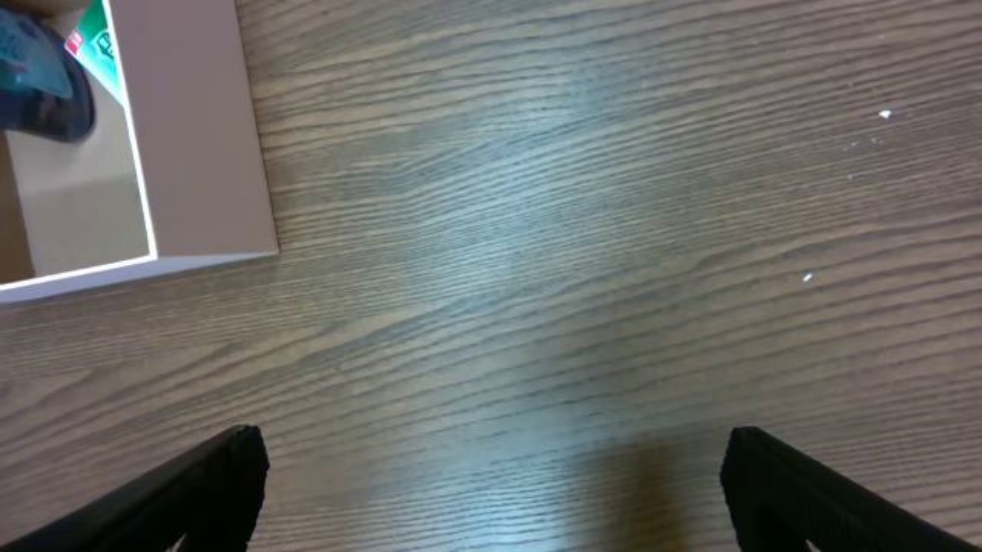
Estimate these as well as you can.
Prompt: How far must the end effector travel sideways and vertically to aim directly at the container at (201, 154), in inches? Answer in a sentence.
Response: Before approaching the container at (201, 154), the arm must first move 5.9 inches left and 0.8 inches up.

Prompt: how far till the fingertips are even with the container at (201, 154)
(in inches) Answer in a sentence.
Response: The fingertips would come level with the container at (201, 154) after a forward move of 7.4 inches.

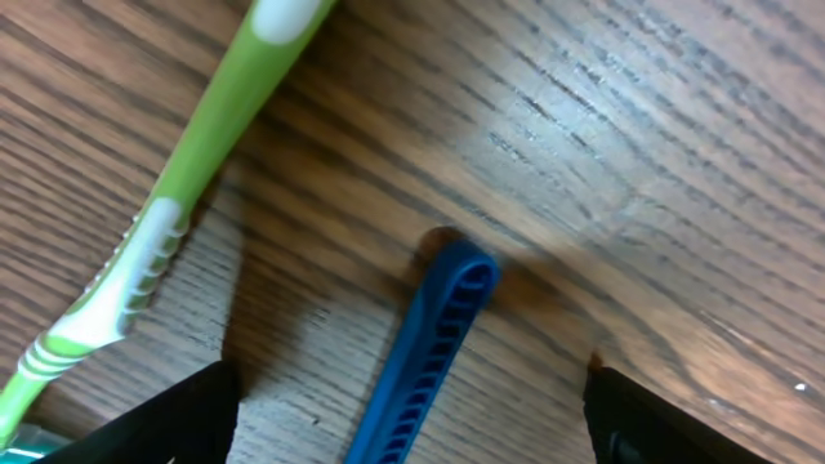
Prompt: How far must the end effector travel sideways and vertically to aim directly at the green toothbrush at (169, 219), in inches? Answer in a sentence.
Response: Before approaching the green toothbrush at (169, 219), the arm must first move 1.8 inches left and 1.6 inches up.

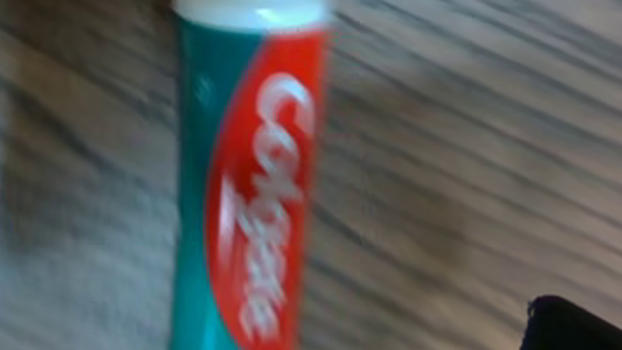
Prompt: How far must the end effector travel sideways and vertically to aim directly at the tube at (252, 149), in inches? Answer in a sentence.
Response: Before approaching the tube at (252, 149), the arm must first move 0.1 inches right and 1.3 inches up.

